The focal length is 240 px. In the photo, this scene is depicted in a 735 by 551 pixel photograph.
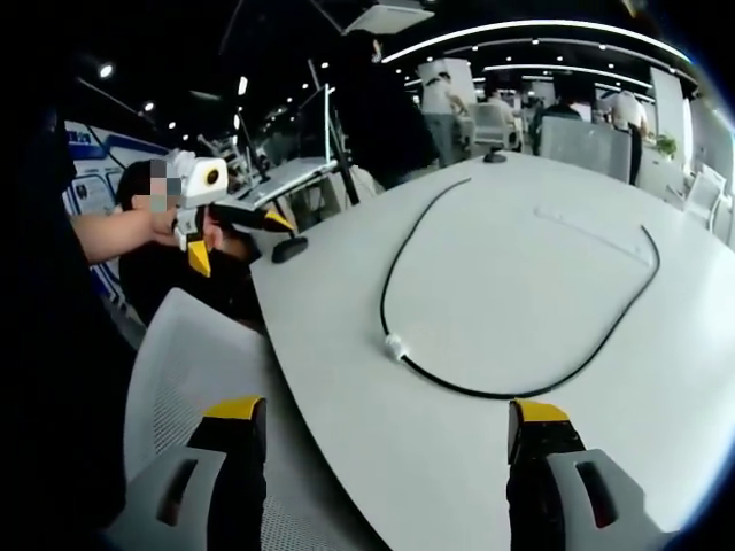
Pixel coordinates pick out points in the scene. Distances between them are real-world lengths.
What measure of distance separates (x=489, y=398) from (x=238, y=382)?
0.312m

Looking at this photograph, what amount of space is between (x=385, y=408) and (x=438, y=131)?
3639mm

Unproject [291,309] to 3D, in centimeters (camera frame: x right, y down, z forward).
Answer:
(-15.2, 4.2, 39.8)

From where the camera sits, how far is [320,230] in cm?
63.1

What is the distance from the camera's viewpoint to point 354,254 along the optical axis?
0.483 meters

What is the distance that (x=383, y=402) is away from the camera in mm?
237

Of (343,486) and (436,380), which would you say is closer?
(343,486)

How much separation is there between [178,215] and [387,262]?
1.137ft

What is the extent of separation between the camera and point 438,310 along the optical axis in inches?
12.49

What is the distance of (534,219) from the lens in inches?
16.96

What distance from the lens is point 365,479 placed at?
17.3 centimetres

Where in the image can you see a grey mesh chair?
(195, 392)

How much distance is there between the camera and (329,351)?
308 mm

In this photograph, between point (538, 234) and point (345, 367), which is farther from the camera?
point (538, 234)

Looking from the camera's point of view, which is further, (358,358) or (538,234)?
(538,234)

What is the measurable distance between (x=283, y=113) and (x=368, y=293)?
5232 mm

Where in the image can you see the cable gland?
[394, 346]

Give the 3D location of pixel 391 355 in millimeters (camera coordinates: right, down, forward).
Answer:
(14, 84, 282)

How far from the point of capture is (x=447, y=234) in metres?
0.458
